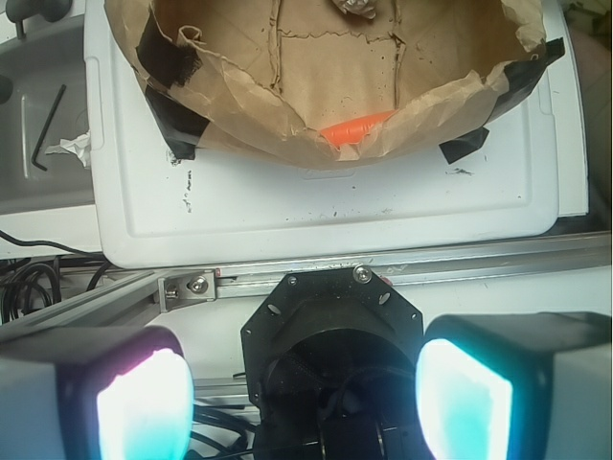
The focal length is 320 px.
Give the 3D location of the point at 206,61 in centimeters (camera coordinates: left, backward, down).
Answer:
(3.9, -14.1, -7.9)

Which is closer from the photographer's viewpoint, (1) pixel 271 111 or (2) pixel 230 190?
(1) pixel 271 111

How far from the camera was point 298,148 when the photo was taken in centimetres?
15.5

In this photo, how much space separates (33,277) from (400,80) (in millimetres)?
397

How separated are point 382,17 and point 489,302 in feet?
0.881

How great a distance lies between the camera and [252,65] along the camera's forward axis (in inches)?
10.00

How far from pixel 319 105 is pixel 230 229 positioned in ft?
0.426

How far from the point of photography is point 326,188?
0.910 feet

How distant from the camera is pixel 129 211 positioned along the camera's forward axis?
282mm

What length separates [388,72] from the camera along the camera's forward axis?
10.27 inches

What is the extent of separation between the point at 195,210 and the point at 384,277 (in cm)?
17.6

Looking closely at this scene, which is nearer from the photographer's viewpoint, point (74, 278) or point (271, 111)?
point (271, 111)

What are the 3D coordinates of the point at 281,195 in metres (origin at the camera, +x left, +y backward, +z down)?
(0.009, -0.278, -0.035)

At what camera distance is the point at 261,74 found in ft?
0.836

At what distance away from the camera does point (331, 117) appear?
0.262 m

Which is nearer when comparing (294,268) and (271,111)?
(271,111)

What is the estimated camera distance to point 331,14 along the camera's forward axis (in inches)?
10.15
